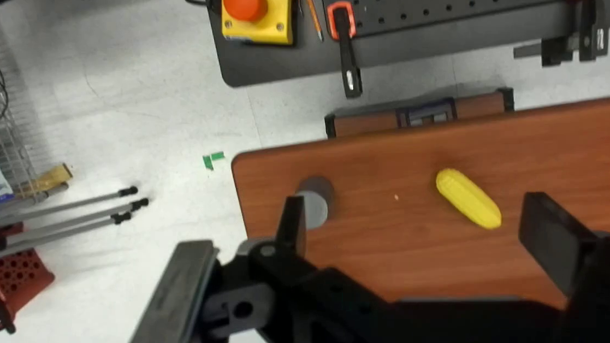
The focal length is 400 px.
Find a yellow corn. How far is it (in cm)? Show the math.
Pixel: (468, 197)
Edge pixels: (438, 172), (500, 226)
Size in the image = sqrt((500 - 438)^2 + (226 - 172)^2) = 82 px
Physical size: about 8.9 cm
Depth = focal length * physical size / size in the image = 400 * 8.9 / 82 = 43.4 cm
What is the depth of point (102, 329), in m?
1.468
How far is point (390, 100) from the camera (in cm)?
119.0
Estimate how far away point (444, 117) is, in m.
1.076
